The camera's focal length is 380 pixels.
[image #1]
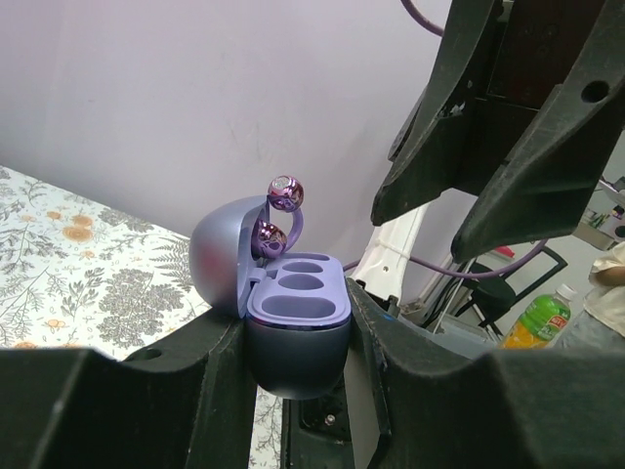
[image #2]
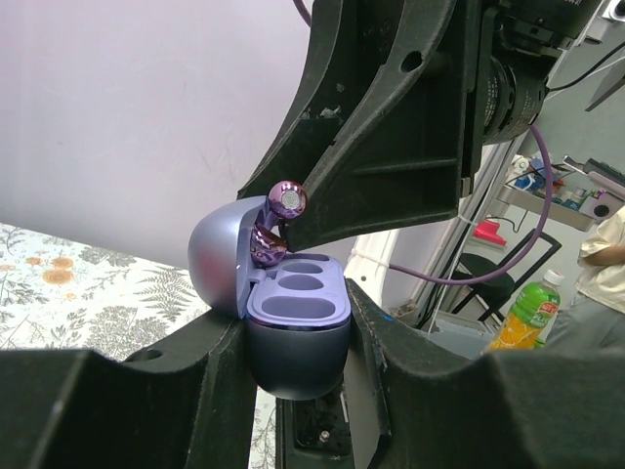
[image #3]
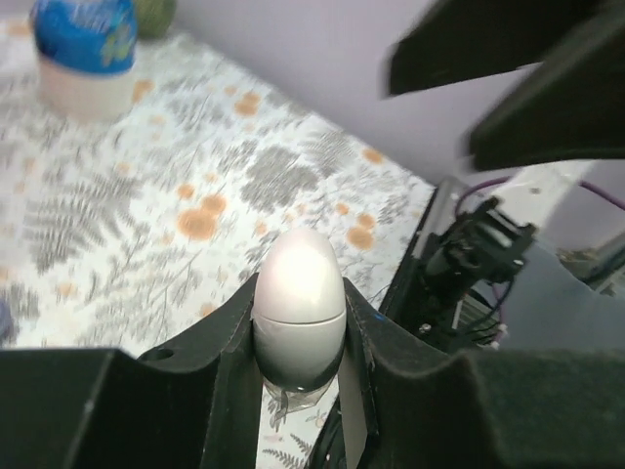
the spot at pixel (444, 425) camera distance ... 3.5 centimeters
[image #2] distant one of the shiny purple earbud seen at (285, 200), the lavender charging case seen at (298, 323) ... The shiny purple earbud
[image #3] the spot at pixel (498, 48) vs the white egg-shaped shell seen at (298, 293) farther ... The spot at pixel (498, 48)
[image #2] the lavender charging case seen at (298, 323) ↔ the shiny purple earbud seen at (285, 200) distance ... 5.3 centimeters
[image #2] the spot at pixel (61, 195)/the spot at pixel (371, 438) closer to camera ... The spot at pixel (371, 438)
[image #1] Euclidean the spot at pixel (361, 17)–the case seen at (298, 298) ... 62.2 centimeters
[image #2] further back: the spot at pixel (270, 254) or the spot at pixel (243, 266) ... The spot at pixel (270, 254)
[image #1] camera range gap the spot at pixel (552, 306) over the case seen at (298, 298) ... 57.3 centimeters
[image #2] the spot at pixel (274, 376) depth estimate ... 9.1 centimeters
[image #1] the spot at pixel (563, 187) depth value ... 16.3 centimeters
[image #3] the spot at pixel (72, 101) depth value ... 48.0 centimeters
